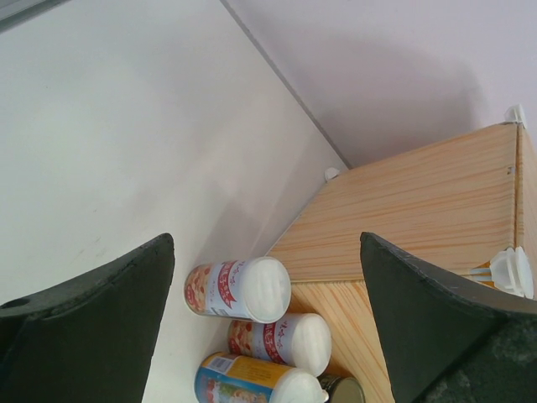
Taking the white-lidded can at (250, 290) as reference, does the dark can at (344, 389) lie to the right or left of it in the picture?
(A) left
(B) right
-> B
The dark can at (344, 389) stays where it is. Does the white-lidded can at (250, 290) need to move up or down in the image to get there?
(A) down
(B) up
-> A
